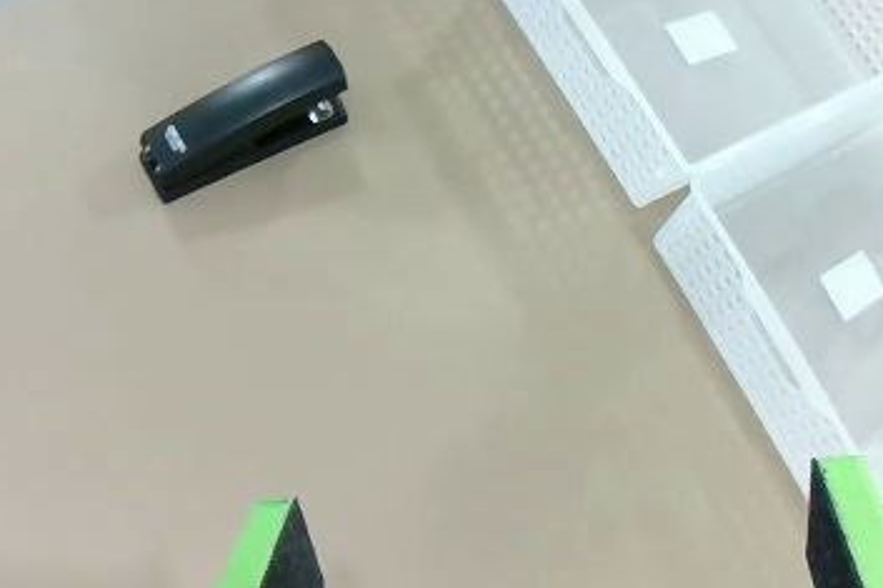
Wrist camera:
The longest visible dimension of the stapler is 117 mm.
The stapler sits 460 mm from the camera.
